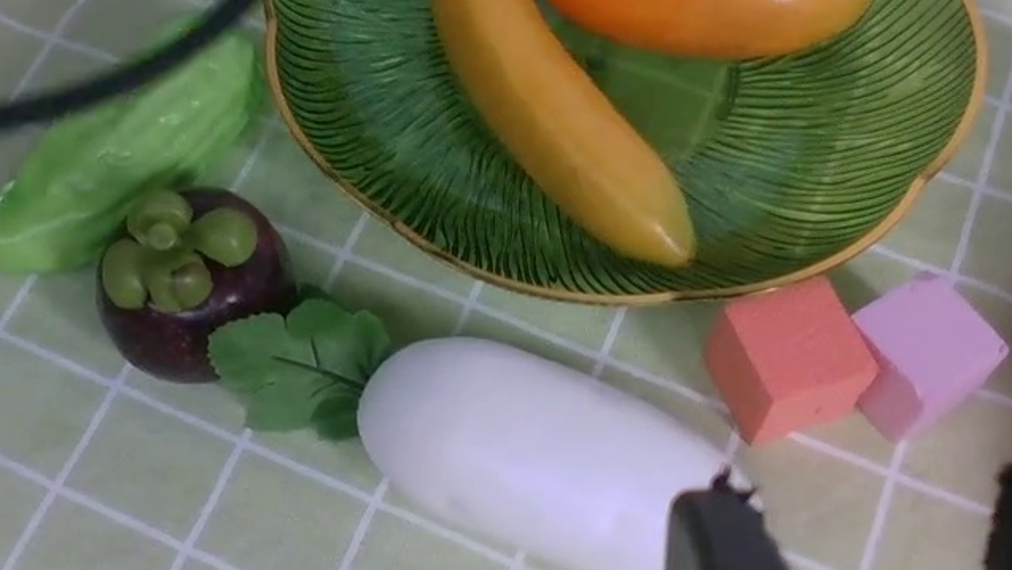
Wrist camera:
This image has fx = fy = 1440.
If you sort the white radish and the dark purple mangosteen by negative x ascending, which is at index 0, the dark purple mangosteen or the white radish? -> the white radish
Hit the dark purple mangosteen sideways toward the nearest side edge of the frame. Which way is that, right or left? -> left
